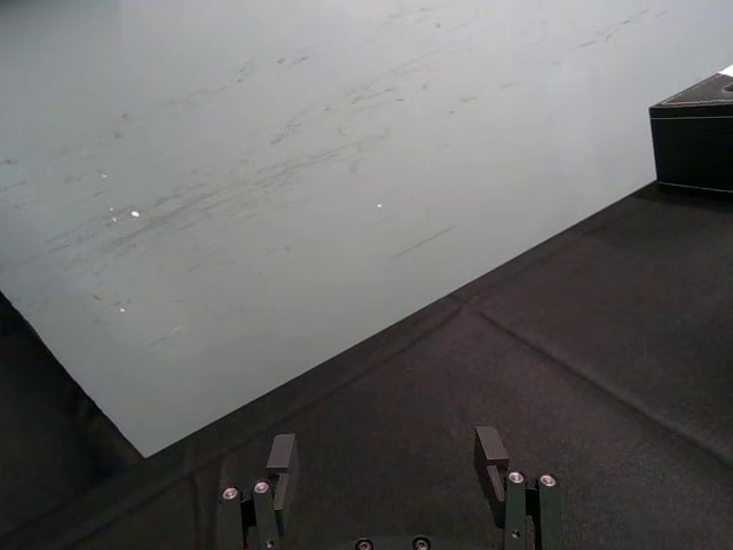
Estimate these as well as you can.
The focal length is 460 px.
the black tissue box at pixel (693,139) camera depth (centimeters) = 49.1
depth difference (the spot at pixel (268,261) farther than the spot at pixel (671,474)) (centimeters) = 42.0
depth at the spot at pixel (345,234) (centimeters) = 69.9
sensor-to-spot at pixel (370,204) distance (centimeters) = 69.8
